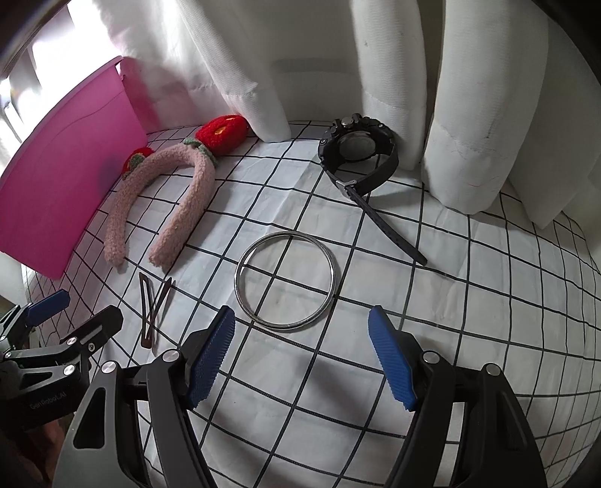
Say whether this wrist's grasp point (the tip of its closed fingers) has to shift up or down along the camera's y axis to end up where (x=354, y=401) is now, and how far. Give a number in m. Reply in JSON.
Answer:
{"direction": "down", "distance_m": 0.052}

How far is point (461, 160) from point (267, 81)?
0.18 metres

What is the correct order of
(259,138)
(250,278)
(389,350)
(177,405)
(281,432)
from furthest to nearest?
(259,138), (250,278), (281,432), (389,350), (177,405)

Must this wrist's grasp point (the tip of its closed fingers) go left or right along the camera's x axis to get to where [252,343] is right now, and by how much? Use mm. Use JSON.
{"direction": "left", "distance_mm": 34}

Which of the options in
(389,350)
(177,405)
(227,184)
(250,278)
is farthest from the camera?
(227,184)

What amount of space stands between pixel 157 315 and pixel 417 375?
187 mm

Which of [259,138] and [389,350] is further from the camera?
[259,138]

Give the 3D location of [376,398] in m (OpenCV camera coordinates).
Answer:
(0.046, 0.087, 0.118)

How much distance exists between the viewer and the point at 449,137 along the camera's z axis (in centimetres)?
12.2

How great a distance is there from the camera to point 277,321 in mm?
149

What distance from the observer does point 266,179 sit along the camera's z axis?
0.692ft

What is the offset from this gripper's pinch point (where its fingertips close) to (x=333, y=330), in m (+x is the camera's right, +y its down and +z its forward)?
(0.019, 0.011, 0.013)

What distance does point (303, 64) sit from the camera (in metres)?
0.19

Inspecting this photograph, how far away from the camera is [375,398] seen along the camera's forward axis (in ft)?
0.39

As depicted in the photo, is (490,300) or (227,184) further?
(227,184)

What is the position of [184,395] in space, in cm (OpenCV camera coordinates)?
(-3.8, 4.5, 5.8)

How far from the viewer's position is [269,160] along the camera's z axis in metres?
0.22

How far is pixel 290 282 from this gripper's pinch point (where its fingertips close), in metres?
0.04

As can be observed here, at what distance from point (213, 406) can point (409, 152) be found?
0.25 m

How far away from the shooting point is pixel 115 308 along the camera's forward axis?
113 millimetres

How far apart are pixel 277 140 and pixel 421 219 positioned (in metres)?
0.17

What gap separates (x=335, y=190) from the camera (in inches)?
7.64

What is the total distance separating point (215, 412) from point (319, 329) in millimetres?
94

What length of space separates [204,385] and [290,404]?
2.92 inches

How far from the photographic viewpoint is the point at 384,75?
122mm

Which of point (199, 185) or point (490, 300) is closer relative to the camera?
point (490, 300)

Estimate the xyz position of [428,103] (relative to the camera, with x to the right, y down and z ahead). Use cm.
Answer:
(10.0, -12.2, 13.3)
